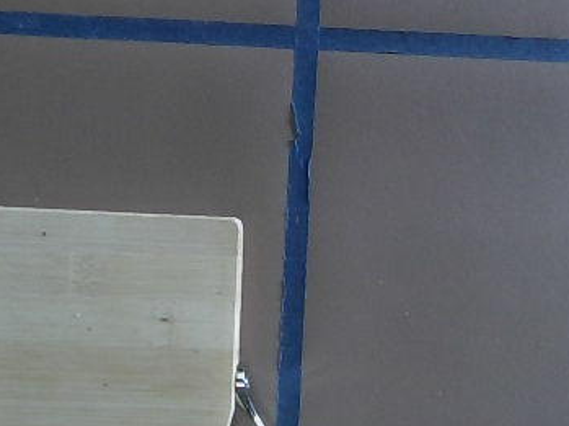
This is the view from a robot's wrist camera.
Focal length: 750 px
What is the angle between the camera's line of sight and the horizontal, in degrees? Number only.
87

